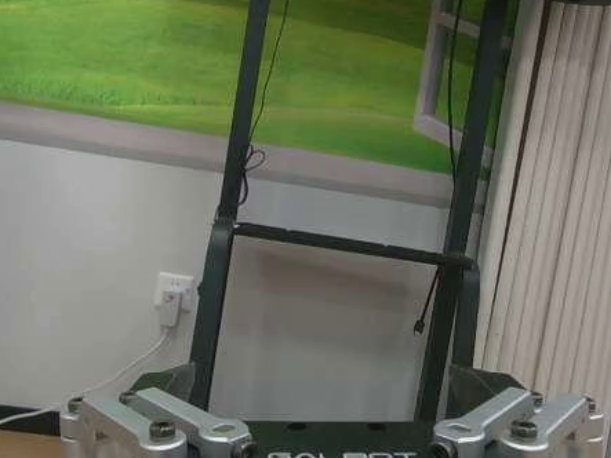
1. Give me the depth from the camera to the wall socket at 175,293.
1.26m
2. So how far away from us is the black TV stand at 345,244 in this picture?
1.03m
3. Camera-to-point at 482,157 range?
1.35m
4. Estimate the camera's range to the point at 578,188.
1.24m
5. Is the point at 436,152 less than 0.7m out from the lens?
no
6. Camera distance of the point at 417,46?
1.33m
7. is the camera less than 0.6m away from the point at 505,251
no
